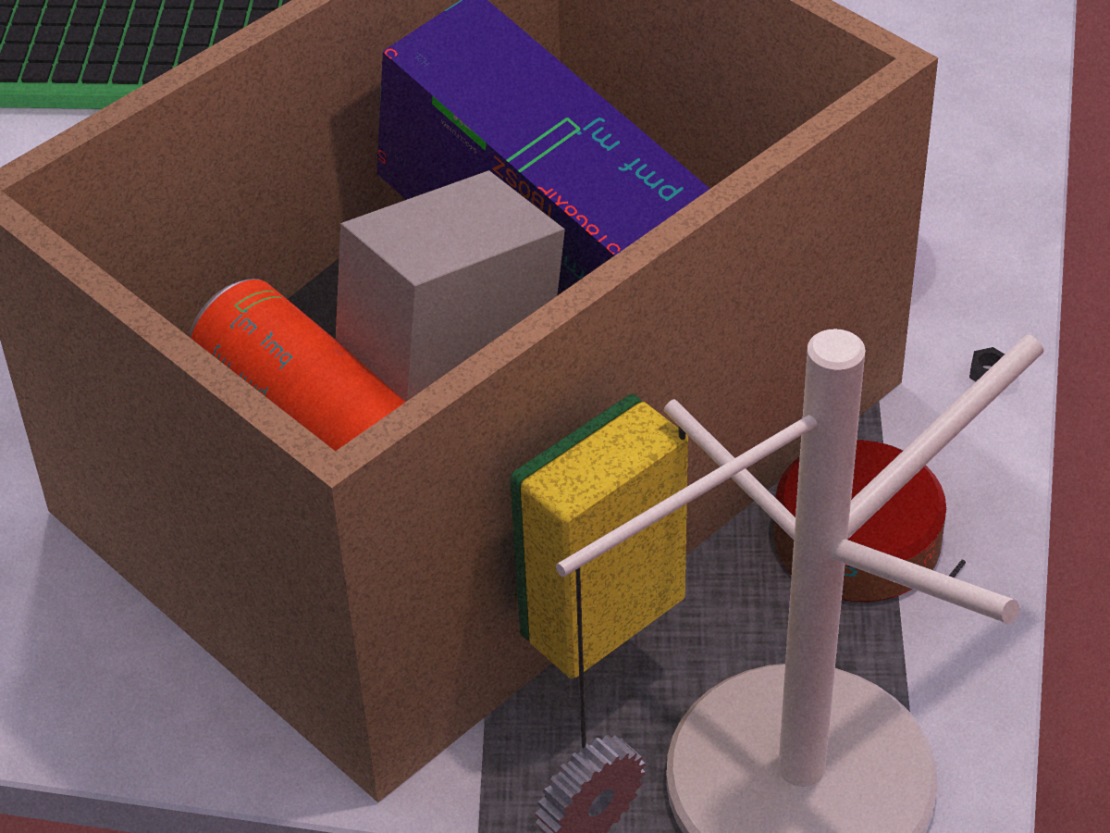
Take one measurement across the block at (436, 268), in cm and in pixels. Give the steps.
Actual size ≈ 11.0 cm
Opposite edges: (336, 338), (530, 203)
Apparent size = √((530 - 336)² + (338 - 203)²) = 236 px
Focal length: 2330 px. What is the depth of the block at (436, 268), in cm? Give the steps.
Distance = focal length · actual size / apparent size = 2330 · 11.0 / 236 = 108.6 cm
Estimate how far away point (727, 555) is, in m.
1.184
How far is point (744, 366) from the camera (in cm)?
112.4
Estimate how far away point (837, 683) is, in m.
1.109
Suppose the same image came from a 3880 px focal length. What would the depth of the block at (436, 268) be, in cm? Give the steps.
Distance = focal length · actual size / apparent size = 3880 · 11.0 / 236 = 180.8 cm
